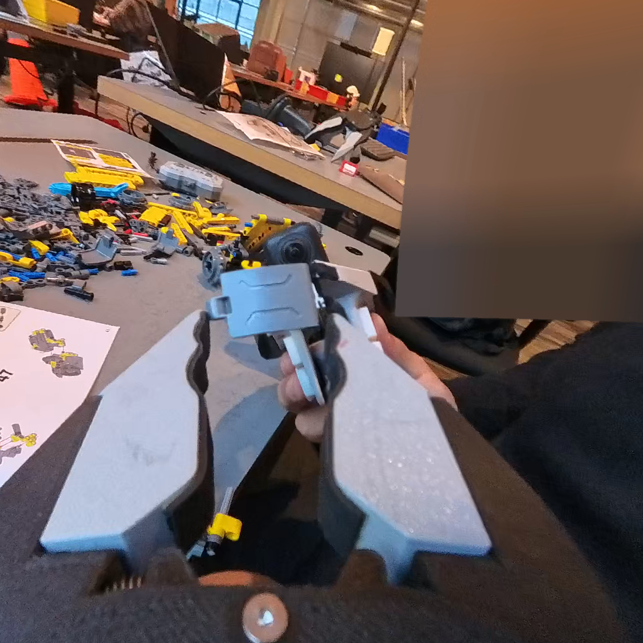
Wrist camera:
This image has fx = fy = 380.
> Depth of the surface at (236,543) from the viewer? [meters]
~0.198m
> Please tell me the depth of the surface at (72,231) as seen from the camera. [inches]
~14.9in
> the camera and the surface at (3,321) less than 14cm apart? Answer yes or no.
no
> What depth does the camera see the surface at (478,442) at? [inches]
~3.3in
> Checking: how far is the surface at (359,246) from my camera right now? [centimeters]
~75.5cm
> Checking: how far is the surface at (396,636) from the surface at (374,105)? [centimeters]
~545.3cm
